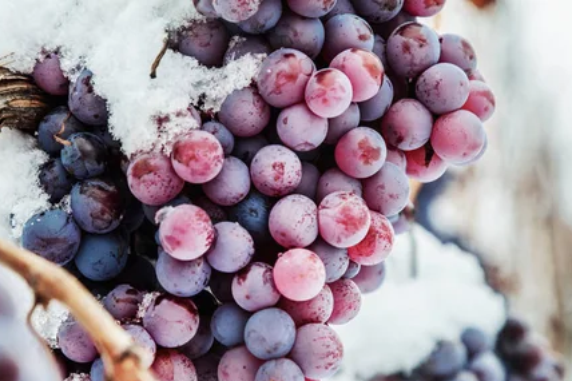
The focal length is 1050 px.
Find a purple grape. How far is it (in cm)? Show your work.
Pixel: (285, 76)
Edge pixels: (269, 103), (300, 51)
Size in the image = sqrt((300 - 269)^2 + (103 - 51)^2) = 61 px
Actual size ≈ 1.5 cm
Distance from the camera = focal length * actual size / size in the image = 1050 * 1.5 / 61 = 25.8 cm
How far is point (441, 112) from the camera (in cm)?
27.7
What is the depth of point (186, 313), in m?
0.25
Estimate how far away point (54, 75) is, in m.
0.27
